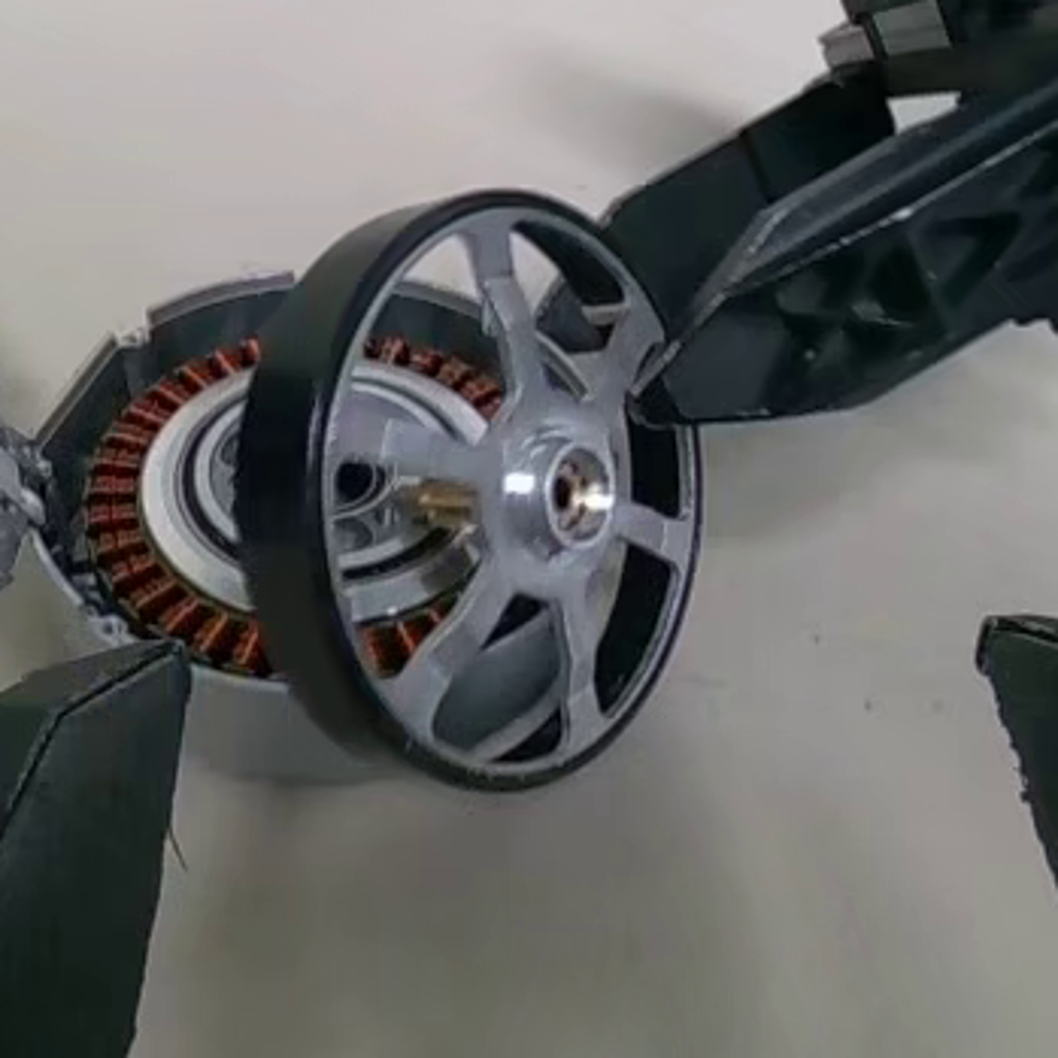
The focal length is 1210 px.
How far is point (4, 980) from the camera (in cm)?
6.6
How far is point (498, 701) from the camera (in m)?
0.16
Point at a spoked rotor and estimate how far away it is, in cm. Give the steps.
Pixel: (568, 501)
Endpoints: (400, 215), (535, 784)
Apparent span = √((535 - 400)² + (784 - 215)²) = 585 px
Actual span ≈ 7.3 cm
Distance from the camera = focal length · actual span / apparent span = 1210 · 7.3 / 585 = 15.1 cm
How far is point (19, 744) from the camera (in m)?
0.07
